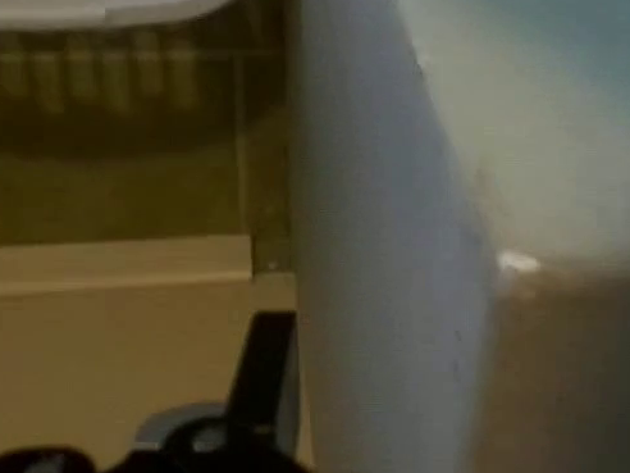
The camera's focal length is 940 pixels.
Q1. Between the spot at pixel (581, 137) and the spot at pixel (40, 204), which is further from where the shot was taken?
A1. the spot at pixel (40, 204)

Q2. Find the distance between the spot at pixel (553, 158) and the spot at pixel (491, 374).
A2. 6.0 centimetres

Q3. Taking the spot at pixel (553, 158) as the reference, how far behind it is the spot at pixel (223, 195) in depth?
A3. 83.3 centimetres

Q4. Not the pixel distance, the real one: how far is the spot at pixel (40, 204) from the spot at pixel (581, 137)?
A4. 89.4 centimetres

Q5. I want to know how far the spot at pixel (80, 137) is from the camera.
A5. 101.8 centimetres

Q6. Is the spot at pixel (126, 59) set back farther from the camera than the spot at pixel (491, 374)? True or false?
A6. true

